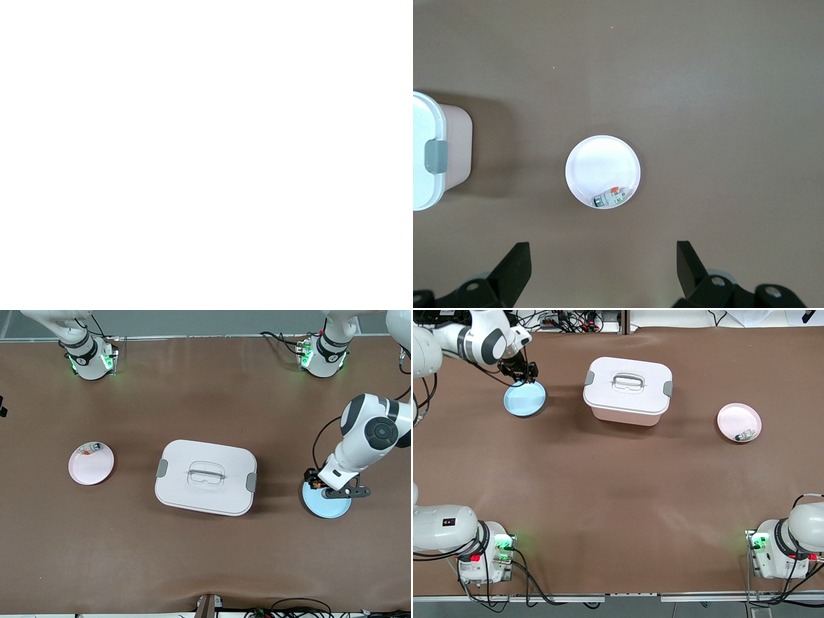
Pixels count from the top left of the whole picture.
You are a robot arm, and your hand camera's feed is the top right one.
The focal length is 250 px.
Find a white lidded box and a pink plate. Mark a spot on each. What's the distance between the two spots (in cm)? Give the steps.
White lidded box: pixel (435, 168), depth ≈ 47.5 cm
Pink plate: pixel (599, 163), depth ≈ 61.9 cm
Difference in the image plane ≈ 30.5 cm
Depth difference = 61.9 - 47.5 = 14.4 cm
Straight-line distance = √(difference in the image plane² + depth difference²) = √(30.5² + 14.4²) = 33.7 cm
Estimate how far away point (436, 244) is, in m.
0.670
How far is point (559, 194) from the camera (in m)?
0.640
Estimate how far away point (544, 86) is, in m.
0.604
